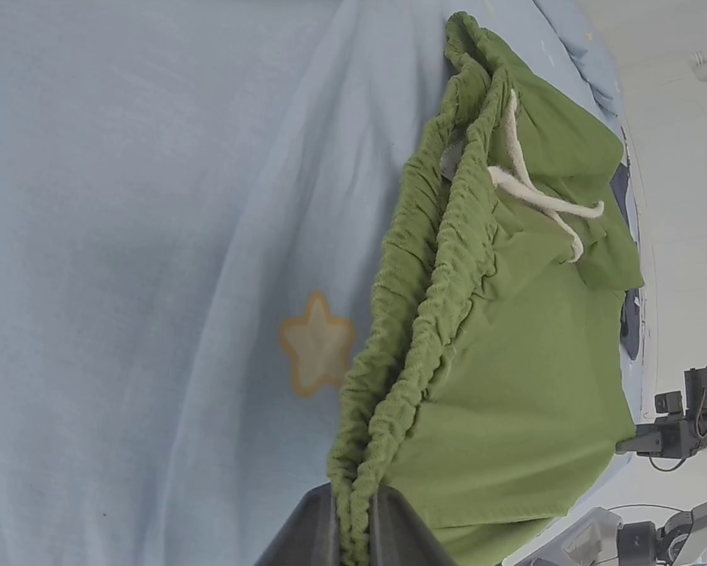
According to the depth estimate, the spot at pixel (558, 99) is 20cm from the camera.
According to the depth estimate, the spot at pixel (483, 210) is 13cm from the camera.
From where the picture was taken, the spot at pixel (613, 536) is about 33cm away.
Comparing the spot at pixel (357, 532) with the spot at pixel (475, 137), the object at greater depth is the spot at pixel (475, 137).
